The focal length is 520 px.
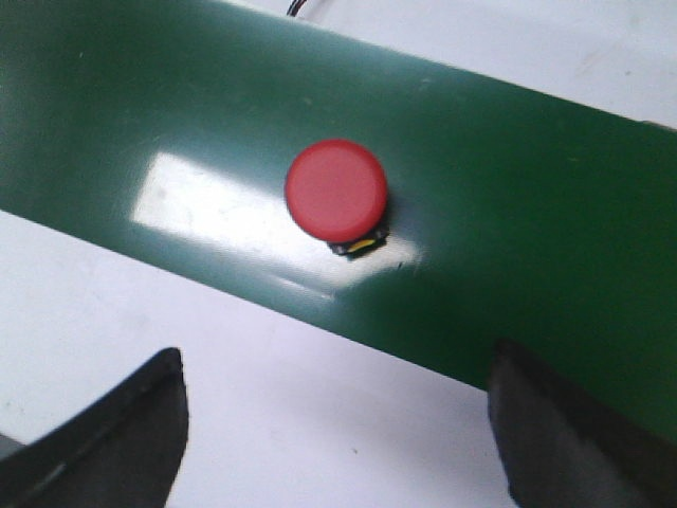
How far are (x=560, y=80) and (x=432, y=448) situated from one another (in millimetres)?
234

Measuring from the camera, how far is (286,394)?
0.323 m

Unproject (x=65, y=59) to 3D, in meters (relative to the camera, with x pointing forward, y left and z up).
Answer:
(0.274, 0.141, 0.095)

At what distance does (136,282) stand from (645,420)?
0.959 feet

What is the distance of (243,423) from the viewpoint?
32.4 cm

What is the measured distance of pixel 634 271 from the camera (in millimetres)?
245

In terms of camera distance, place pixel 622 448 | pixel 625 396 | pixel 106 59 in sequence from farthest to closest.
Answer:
pixel 106 59
pixel 625 396
pixel 622 448

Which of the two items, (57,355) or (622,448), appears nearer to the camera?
(622,448)

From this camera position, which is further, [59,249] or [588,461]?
[59,249]

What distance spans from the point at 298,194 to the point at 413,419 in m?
0.191

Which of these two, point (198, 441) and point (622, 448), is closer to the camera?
point (622, 448)

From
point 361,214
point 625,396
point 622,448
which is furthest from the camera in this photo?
point 625,396

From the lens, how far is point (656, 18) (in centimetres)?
31.7

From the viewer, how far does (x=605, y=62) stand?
0.317 meters

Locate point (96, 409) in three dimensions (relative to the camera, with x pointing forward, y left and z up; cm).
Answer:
(8.5, 3.9, -2.7)

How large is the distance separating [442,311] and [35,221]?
0.695 ft

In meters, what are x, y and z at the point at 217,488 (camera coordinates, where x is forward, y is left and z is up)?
(0.322, 0.072, -0.151)

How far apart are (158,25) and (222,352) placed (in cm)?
19.1

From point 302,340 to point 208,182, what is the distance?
0.386 feet

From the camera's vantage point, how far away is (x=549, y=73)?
1.048ft

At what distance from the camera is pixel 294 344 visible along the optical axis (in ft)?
1.066

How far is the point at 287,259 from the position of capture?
0.850ft

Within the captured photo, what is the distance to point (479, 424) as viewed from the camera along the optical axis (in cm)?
31.1
